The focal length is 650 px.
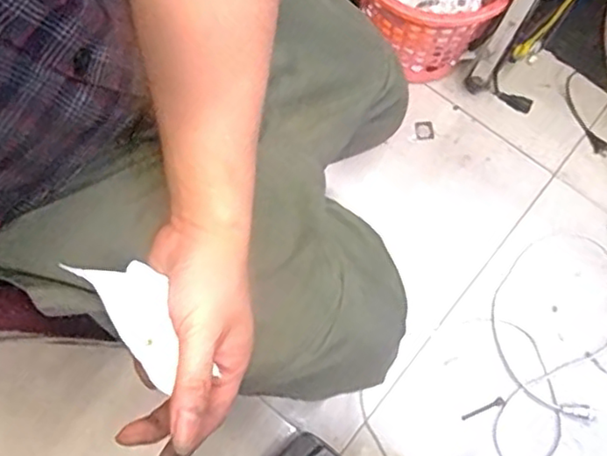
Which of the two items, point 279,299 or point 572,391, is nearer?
point 279,299

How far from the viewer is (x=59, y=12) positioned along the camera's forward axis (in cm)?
31.6

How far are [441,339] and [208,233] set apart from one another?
768 mm

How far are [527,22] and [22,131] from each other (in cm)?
97.2

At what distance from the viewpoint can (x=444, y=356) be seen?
3.592 ft

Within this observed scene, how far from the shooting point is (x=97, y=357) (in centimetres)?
106.3

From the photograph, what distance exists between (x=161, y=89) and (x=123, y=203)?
0.356ft

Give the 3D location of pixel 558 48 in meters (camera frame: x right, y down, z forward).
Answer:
(0.460, -0.327, 1.200)

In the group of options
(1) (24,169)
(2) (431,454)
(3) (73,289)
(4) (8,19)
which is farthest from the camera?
(2) (431,454)

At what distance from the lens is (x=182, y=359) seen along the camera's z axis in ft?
1.279

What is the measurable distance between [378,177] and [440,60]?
0.225 meters

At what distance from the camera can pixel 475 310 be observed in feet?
3.663

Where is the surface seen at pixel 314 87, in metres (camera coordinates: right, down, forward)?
(0.010, -0.136, 0.624)

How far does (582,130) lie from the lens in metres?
1.206

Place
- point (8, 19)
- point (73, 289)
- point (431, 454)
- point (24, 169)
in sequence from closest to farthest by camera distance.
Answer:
1. point (8, 19)
2. point (24, 169)
3. point (73, 289)
4. point (431, 454)

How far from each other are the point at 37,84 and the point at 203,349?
0.179 metres

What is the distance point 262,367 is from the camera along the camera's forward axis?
1.563 ft

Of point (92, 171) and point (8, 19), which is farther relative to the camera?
point (92, 171)

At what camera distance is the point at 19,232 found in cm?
44.8

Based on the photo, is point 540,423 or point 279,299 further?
point 540,423

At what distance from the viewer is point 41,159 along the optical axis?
0.383 meters

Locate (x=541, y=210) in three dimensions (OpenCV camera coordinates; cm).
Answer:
(41.8, -3.2, 117.5)

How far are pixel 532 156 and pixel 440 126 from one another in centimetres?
17.3
